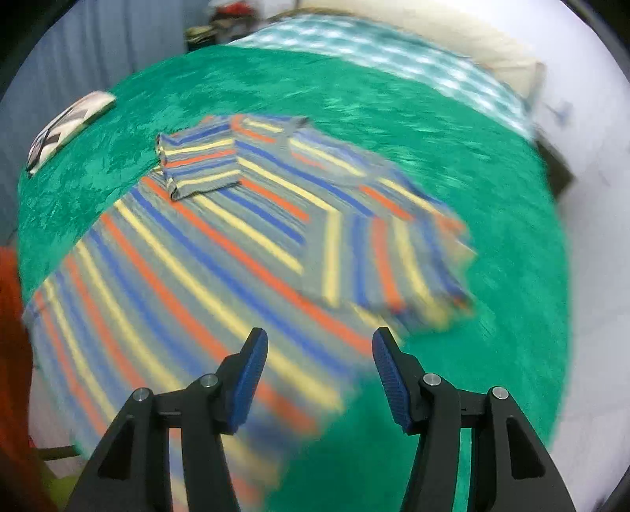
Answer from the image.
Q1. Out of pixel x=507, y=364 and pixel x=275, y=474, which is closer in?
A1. Pixel x=275, y=474.

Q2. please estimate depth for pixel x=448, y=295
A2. 9.0 inches.

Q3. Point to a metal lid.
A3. No metal lid in view, so I can't say.

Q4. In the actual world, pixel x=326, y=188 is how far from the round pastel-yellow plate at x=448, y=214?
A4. I can't spot any round pastel-yellow plate.

